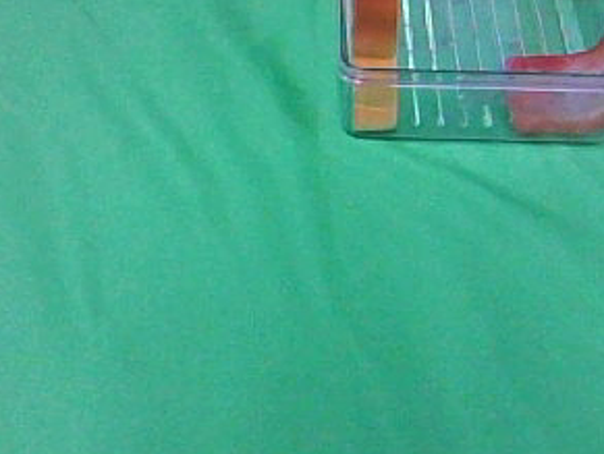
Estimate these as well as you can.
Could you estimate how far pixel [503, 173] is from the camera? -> The depth is 44.9 cm.
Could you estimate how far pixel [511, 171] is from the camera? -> The depth is 45.0 cm.
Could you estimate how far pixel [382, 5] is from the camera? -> The depth is 39.7 cm.
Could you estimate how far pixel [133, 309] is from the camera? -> The depth is 40.2 cm.
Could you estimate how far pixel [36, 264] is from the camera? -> The depth is 41.2 cm.
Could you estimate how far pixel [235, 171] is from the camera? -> The depth is 44.2 cm.
